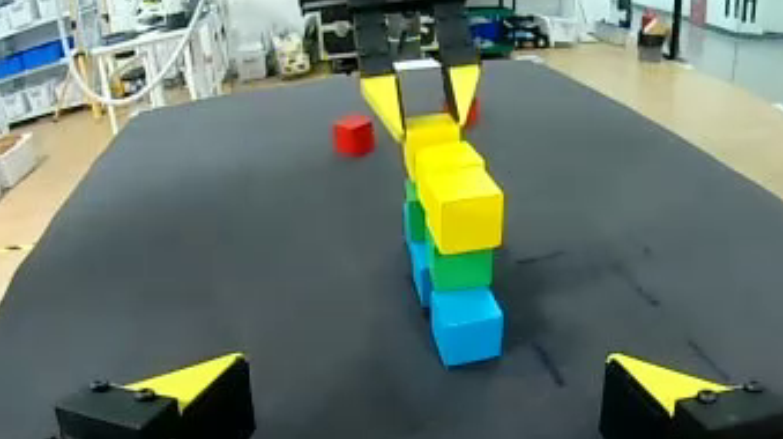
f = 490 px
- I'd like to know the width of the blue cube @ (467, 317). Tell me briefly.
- About 3.4 cm, judging by the image.
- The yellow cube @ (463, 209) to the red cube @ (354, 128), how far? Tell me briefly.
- Just about 27.8 cm.
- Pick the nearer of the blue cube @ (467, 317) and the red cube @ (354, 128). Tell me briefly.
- It's the blue cube.
